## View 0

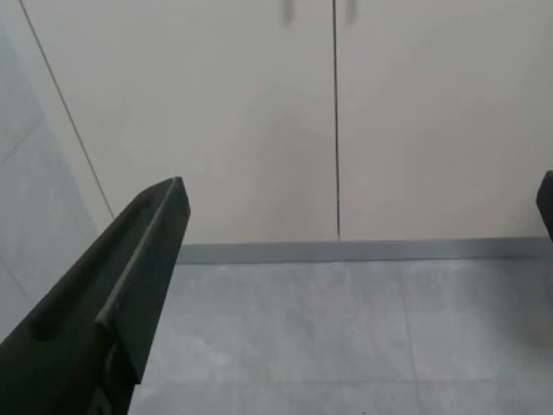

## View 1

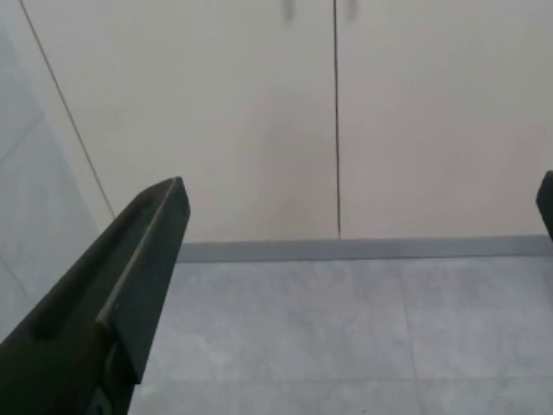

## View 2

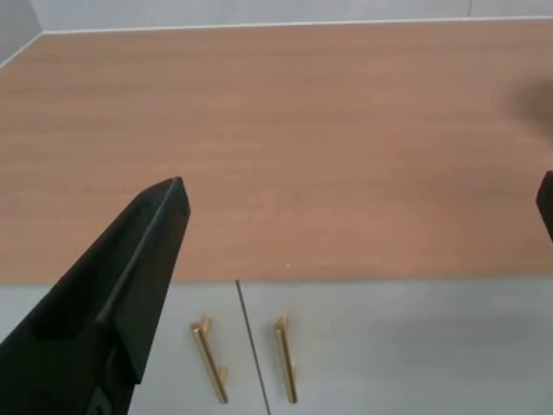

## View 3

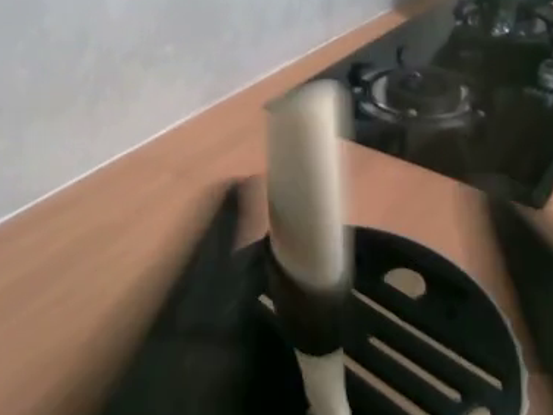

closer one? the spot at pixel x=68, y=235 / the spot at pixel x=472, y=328 the spot at pixel x=472, y=328
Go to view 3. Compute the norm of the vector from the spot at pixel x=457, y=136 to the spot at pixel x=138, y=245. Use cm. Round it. Best guess: 41 cm.
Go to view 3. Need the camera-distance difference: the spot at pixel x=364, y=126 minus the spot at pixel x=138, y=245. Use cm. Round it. It's 12 cm deeper.
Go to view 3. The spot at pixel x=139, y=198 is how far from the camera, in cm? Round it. Looks like 59 cm.
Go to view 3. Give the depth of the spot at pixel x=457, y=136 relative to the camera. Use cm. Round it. 61 cm, roughly.
